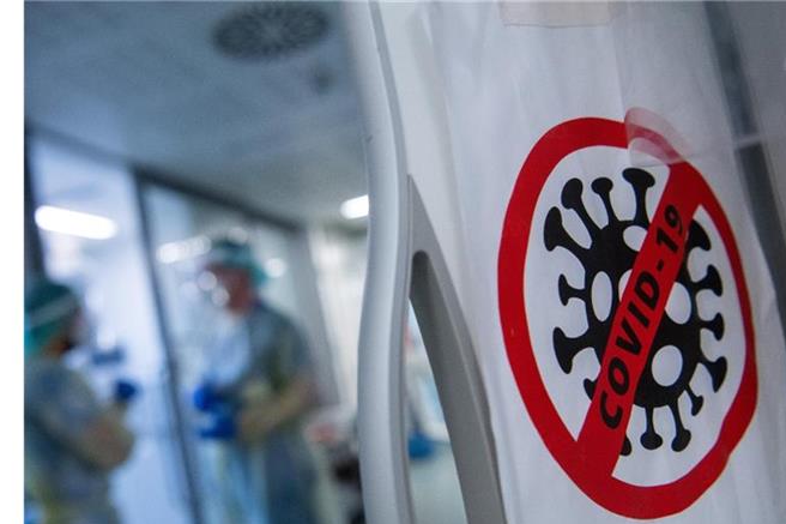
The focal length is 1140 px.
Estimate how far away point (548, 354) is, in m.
1.792
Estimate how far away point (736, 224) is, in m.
2.072
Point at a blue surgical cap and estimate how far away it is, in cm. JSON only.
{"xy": [235, 258], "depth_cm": 444.7}
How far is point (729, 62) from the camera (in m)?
2.119
